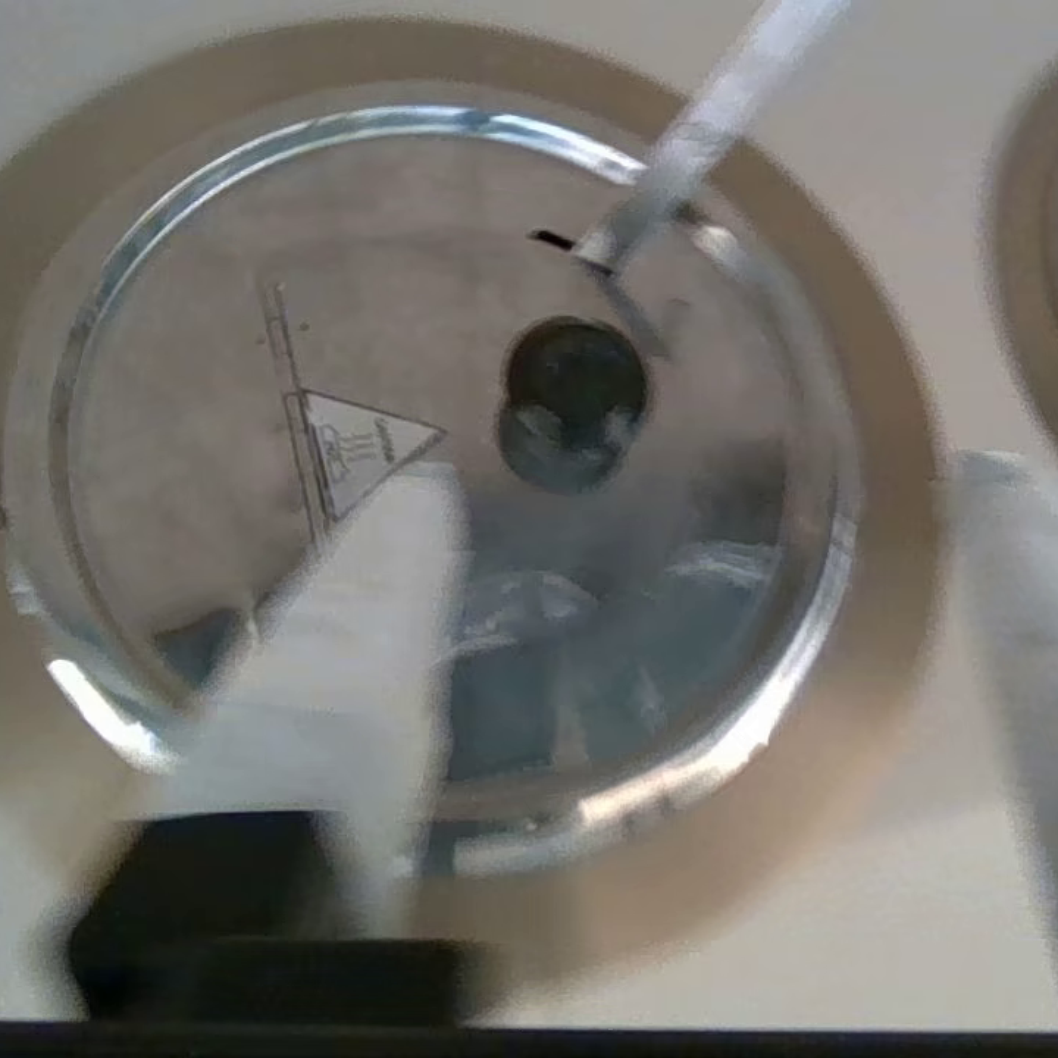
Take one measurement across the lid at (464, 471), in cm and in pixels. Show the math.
Physical span: about 25.0 cm
Endpoints: (44, 283), (821, 631)
Span in pixels = sqrt((821 - 44)^2 + (631 - 283)^2) = 851 px
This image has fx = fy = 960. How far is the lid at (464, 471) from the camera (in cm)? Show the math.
Depth = focal length * physical span / span in pixels = 960 * 25.0 / 851 = 28.2 cm
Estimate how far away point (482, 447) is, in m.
0.297
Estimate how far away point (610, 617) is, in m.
0.292
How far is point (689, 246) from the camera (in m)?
0.338
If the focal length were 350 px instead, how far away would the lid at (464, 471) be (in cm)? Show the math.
Depth = focal length * physical span / span in pixels = 350 * 25.0 / 851 = 10.3 cm
